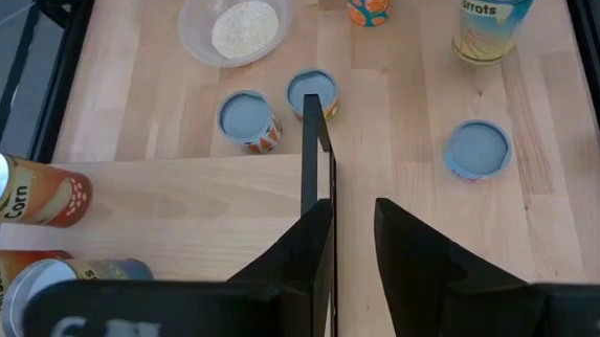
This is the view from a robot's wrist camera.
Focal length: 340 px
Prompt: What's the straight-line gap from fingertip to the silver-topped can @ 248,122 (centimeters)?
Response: 30.2 cm

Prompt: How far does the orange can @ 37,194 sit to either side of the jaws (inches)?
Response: left by 11.5 in

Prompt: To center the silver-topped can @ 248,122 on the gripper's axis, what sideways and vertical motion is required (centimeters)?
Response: left by 9.4 cm, then down by 4.7 cm

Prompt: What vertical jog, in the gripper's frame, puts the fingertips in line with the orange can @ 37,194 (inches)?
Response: down by 3.8 in

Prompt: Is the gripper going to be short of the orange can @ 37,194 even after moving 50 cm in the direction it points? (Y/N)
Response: N

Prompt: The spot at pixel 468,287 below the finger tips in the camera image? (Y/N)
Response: Y

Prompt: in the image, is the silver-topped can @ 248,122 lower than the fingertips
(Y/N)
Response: N

